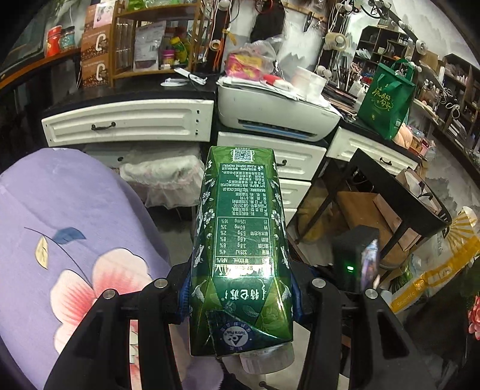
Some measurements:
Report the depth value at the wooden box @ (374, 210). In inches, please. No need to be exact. The camera is 28 in from the wooden box @ (374, 210).
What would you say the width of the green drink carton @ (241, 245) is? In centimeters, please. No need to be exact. It measures about 4 cm.
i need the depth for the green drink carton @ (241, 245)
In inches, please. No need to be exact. The green drink carton @ (241, 245) sits about 3 in away.
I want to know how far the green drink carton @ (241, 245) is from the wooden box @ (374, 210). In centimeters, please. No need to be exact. I get 89 cm.
